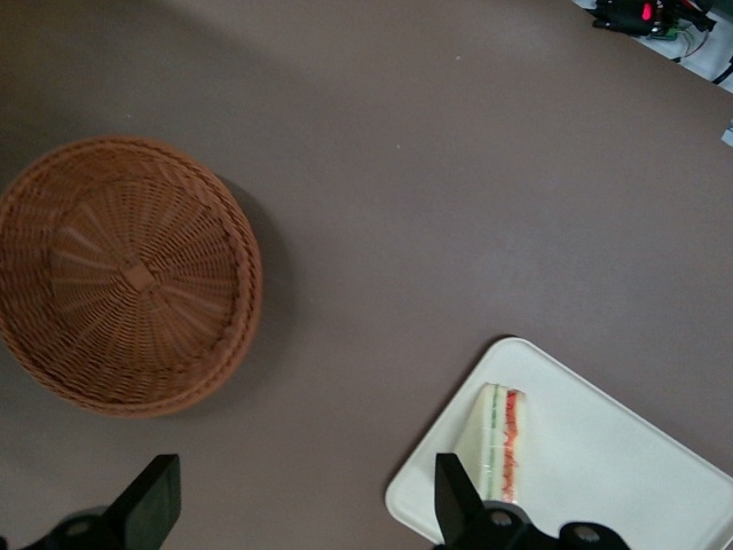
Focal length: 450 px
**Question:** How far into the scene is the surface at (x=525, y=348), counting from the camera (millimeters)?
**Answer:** Close to 506 mm.

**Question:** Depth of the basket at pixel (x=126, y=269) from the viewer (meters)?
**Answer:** About 0.485 m.

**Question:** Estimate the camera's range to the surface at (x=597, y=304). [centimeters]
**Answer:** It's 50.0 cm away.

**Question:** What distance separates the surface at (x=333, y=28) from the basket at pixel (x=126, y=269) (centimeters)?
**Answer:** About 34.5 cm.

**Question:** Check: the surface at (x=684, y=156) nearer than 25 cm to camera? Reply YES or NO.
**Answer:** NO

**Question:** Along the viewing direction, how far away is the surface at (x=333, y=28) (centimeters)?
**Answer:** 47.2 cm.

